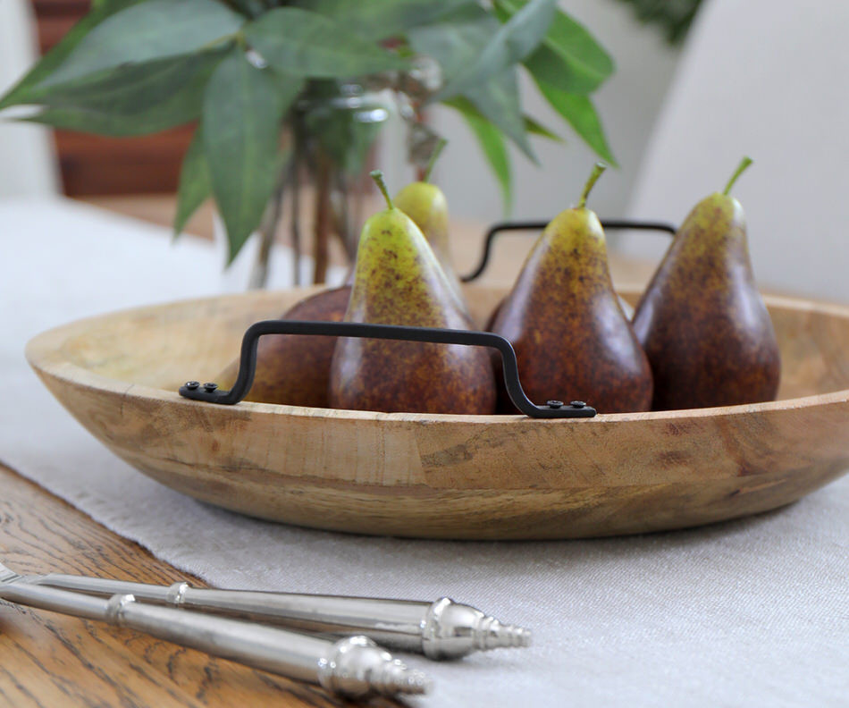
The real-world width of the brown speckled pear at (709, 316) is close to six centimetres.
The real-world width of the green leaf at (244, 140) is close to four centimetres.
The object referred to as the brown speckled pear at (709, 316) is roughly eleven centimetres long.
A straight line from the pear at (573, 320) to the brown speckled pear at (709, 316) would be seven centimetres long.
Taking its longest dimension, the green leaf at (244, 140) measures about eleven centimetres.
